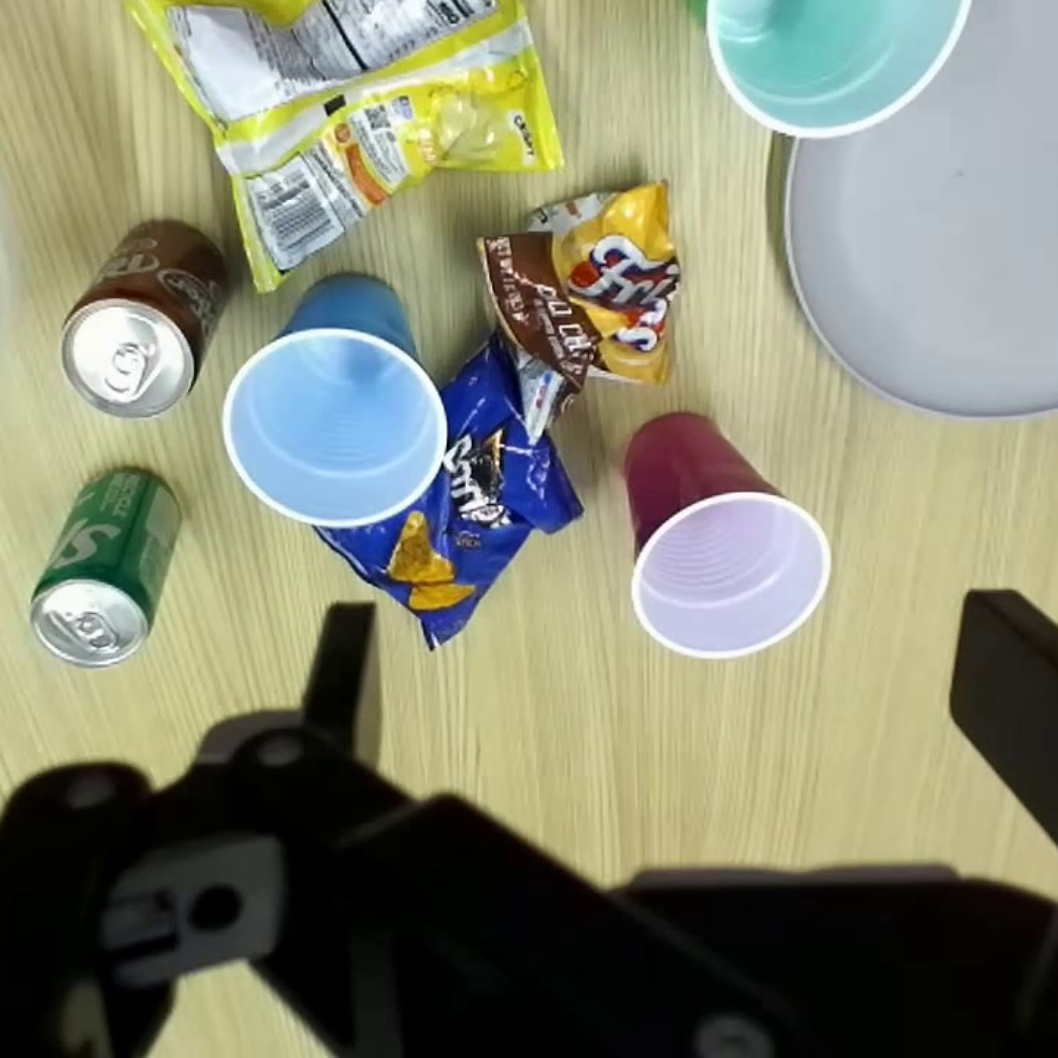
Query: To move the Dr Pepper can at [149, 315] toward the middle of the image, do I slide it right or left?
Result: right
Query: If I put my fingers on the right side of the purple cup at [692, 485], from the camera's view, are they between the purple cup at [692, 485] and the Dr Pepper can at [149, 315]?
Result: no
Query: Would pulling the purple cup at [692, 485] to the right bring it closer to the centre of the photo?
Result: no
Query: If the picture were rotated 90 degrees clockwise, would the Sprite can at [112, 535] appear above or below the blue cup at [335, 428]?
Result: above
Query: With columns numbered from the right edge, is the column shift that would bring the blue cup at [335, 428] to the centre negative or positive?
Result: negative
